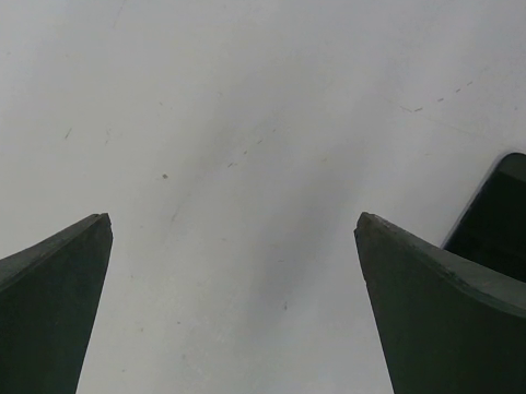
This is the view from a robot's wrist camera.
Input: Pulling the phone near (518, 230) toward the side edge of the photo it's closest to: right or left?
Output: right
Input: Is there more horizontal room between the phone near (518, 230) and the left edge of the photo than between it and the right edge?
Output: yes
